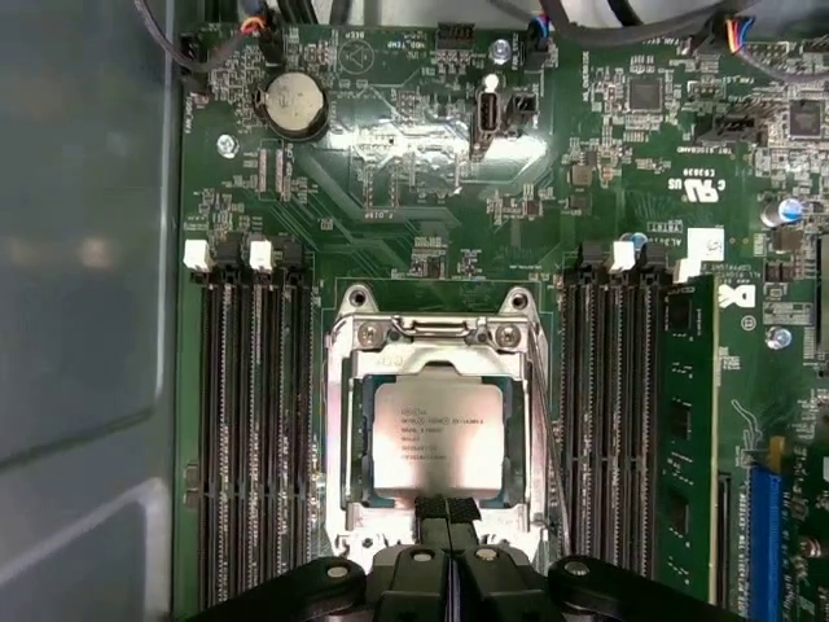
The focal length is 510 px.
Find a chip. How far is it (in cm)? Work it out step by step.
Position in the image: (643, 90)
Edge pixels: (628, 93), (661, 93)
Size in pixels = 661 - 628 = 33 px
Actual size ~ 1.2 cm
Distance = focal length * actual size / size in pixels = 510 * 1.2 / 33 = 18.5 cm
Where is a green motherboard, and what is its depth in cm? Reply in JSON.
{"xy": [654, 145], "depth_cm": 18.0}
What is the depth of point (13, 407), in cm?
10.6
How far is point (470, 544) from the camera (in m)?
0.123
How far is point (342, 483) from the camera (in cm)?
17.5
